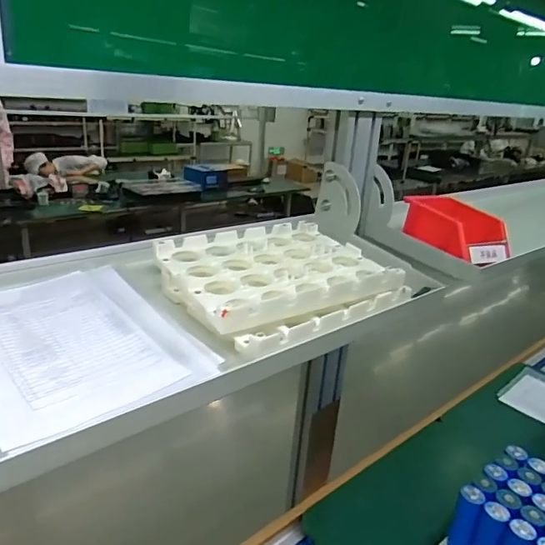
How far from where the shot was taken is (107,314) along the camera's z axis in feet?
1.534

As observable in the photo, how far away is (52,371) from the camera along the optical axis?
38.9 cm

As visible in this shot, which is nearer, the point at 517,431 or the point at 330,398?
the point at 330,398

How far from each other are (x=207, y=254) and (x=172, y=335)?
14.1 cm

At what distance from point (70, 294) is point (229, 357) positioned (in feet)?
0.609

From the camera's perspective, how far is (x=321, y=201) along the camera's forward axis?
2.491 ft

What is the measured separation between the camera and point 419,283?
64.2 cm

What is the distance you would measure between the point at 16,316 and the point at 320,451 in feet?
2.211

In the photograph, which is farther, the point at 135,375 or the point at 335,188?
the point at 335,188

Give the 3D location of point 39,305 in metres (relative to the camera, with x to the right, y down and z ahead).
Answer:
(-0.228, 0.032, 0.466)

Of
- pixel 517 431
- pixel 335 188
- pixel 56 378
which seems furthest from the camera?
pixel 517 431

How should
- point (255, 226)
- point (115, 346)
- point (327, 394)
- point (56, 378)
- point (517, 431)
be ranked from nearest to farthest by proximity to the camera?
1. point (56, 378)
2. point (115, 346)
3. point (255, 226)
4. point (327, 394)
5. point (517, 431)

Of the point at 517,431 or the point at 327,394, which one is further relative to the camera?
the point at 517,431

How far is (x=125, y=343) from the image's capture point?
431 mm

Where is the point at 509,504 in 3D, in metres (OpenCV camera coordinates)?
(0.405, 0.396, 0.811)

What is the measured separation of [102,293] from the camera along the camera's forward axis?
498mm

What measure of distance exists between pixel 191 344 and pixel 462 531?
69.0 cm

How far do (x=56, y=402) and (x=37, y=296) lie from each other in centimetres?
15.8

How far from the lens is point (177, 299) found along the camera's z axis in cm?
51.7

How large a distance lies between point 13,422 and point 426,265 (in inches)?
23.13

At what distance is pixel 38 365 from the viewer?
39.2cm

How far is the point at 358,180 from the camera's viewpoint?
29.86 inches

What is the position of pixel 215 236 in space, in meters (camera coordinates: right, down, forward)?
(-0.071, -0.045, 0.591)
